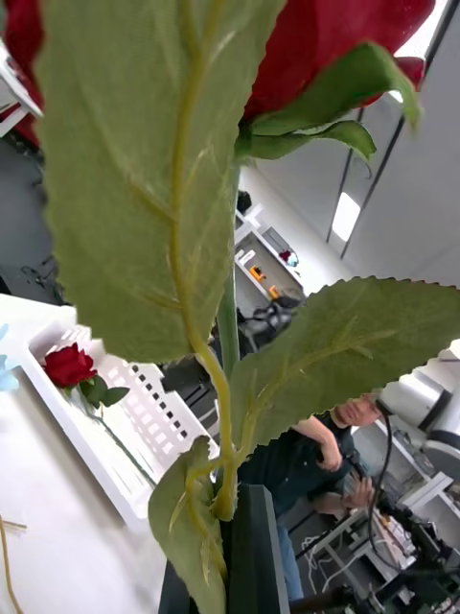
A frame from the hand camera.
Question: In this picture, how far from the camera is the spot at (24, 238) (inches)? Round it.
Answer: 134 in.

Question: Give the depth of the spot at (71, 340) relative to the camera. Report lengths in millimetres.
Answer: 700 mm.

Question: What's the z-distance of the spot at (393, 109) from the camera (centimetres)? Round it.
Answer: 275 cm.

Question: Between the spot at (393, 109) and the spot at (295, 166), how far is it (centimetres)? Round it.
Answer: 219 cm.

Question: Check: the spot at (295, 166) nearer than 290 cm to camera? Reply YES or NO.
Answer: NO.

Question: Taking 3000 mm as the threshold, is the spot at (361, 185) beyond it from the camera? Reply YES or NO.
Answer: YES.

